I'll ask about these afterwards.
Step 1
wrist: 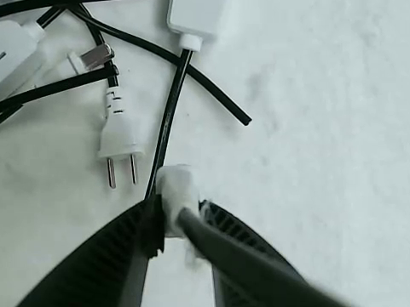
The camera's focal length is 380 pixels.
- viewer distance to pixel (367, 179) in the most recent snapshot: 8 inches
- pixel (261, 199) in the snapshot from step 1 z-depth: 8 inches
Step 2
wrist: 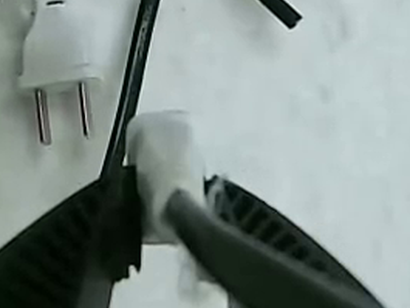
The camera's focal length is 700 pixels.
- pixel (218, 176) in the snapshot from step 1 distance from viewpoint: 8 inches
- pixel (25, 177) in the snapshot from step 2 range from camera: 8 inches
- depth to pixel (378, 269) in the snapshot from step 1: 8 inches
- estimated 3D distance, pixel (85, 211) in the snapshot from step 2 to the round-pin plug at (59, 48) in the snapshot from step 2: 3 inches
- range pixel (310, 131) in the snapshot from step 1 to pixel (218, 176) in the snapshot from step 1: 2 inches
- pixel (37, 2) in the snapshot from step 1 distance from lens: 8 inches
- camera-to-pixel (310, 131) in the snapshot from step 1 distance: 8 inches
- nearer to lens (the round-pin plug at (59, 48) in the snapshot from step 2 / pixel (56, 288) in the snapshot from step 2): pixel (56, 288) in the snapshot from step 2
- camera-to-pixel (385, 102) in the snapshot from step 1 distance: 8 inches
